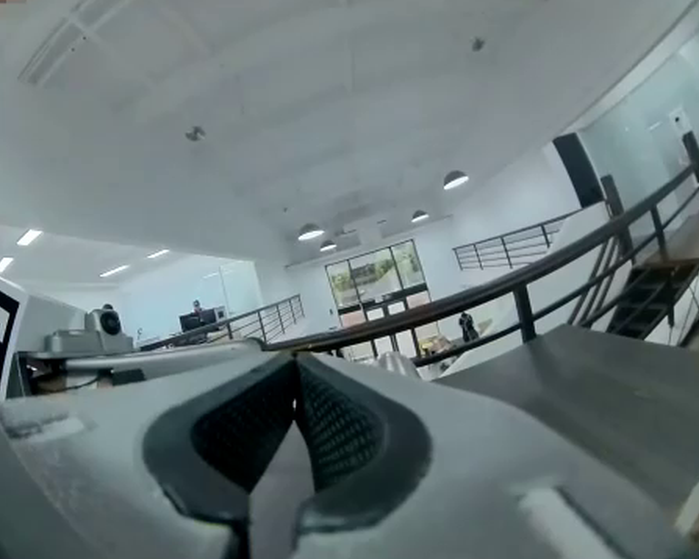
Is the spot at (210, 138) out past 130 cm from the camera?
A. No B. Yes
B

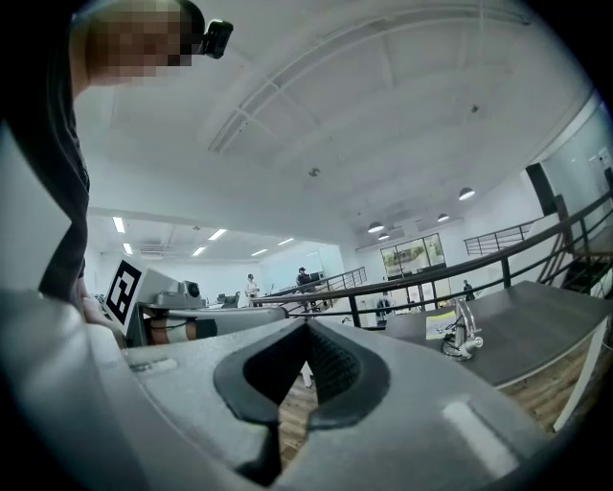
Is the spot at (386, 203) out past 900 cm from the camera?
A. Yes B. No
B

